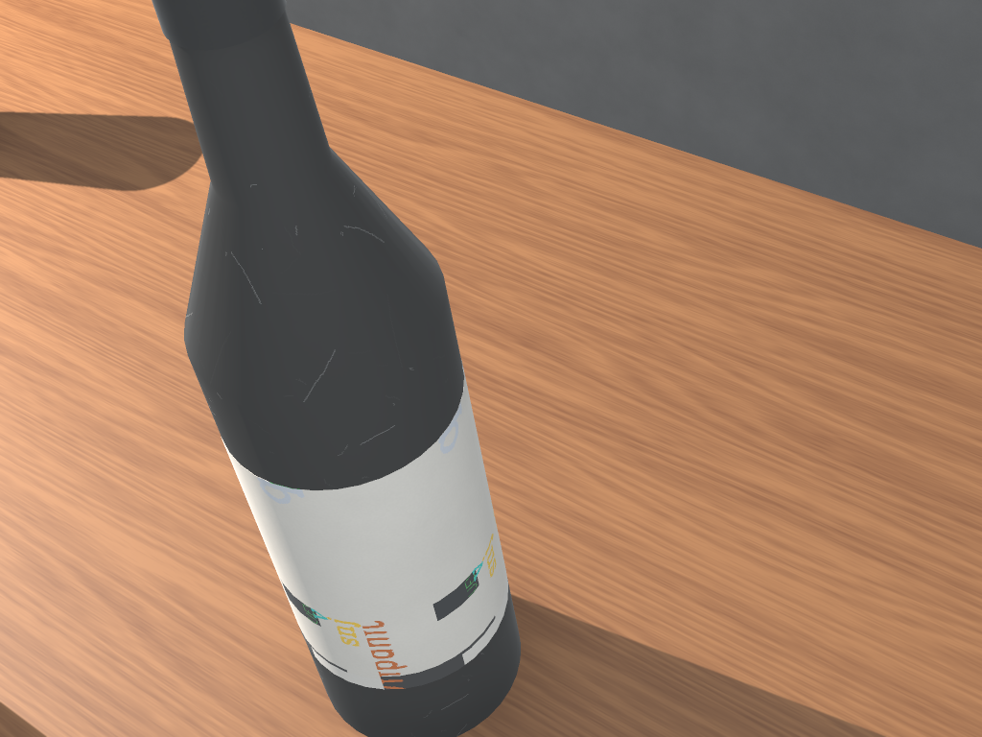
Operator: Camera-wise, pixel (385, 687) or pixel (372, 339), which is closer?
Robot: Pixel (372, 339).
Operator: camera to pixel (367, 697) distance pls
Measure in centimetres.
Robot: 49.7cm.
Operator: Pixel (517, 91) or pixel (389, 653): which one is farther away from the camera?
Robot: Pixel (517, 91).
Operator: Could you estimate how far pixel (446, 573) is from the camera? Measure in centimetres.
Robot: 45.4cm.
Operator: Let me know the depth of pixel (218, 244). Measure in centimetres.
Robot: 37.2cm.
Operator: Pixel (385, 687) to pixel (218, 244), how far? Measure in centimetres.
Robot: 18.6cm.
Operator: Q: distance between pixel (446, 573) and pixel (517, 91)? Measure in centimetres.
Robot: 74.5cm.
Operator: distance pixel (367, 697) and pixel (372, 339)
Measure in centimetres.
Robot: 16.8cm.
